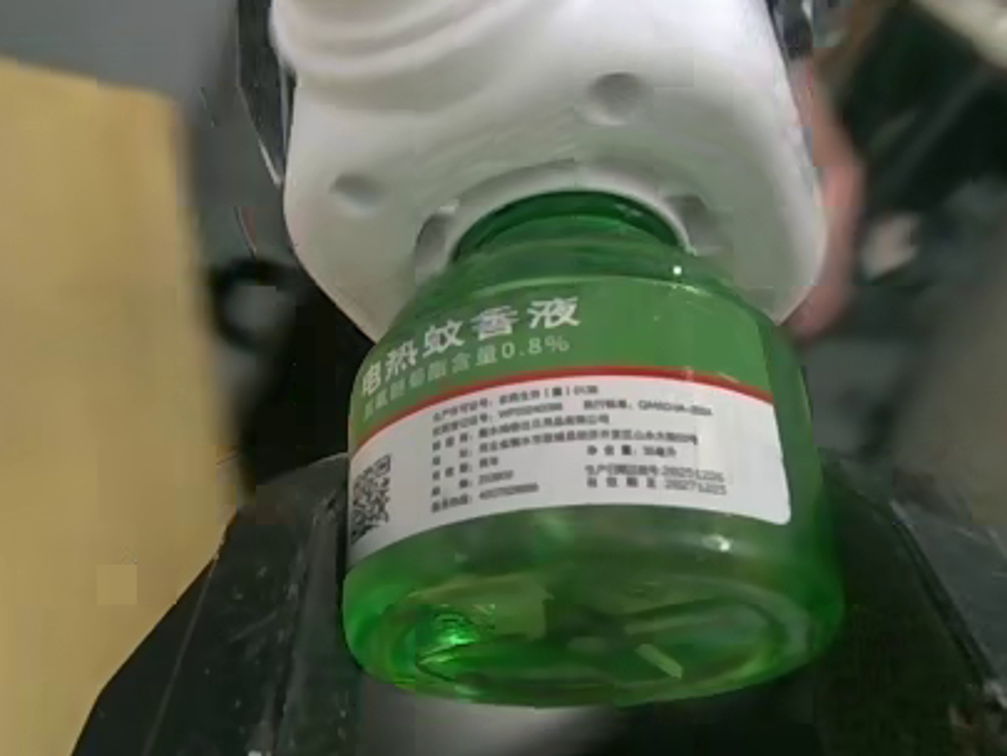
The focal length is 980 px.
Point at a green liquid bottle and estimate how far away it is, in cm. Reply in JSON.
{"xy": [588, 518], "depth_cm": 6.8}
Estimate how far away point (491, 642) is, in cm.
7.9
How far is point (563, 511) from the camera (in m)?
0.068
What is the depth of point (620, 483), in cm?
6.8
